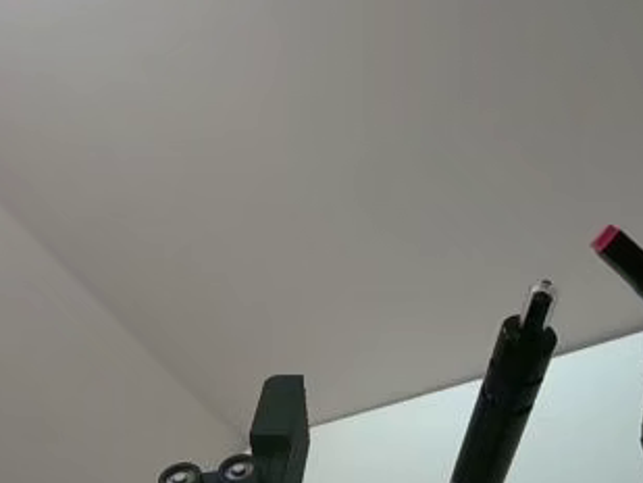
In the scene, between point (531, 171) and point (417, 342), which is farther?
point (417, 342)

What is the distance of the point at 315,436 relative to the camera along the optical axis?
0.919 metres

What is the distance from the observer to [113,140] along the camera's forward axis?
793 mm

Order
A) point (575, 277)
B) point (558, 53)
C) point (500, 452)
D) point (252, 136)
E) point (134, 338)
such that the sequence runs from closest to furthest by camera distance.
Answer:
point (500, 452) → point (558, 53) → point (575, 277) → point (252, 136) → point (134, 338)

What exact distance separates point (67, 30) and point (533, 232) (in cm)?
43.0

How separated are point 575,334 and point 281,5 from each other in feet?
1.085

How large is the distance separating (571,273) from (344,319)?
259mm

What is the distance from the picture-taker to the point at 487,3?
1.570ft

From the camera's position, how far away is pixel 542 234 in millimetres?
575

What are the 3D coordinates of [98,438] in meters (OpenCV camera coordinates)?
(-0.251, 0.224, 0.974)

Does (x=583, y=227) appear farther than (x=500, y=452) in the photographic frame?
Yes

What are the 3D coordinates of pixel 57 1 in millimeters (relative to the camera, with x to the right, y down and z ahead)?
(-217, -200, 704)

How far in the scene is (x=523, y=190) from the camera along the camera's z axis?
0.559 metres

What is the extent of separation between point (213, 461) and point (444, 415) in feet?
1.394

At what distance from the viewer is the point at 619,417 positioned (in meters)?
0.517

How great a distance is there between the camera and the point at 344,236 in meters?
0.700

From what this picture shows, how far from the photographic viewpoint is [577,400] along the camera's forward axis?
1.873ft

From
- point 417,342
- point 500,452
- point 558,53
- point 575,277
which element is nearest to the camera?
point 500,452

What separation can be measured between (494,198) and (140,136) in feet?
1.141

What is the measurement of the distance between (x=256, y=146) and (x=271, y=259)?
0.444 feet

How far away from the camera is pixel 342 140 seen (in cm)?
62.5

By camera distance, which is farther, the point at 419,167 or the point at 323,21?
the point at 419,167

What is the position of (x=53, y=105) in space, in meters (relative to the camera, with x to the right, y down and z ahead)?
(-0.253, -0.130, 0.812)
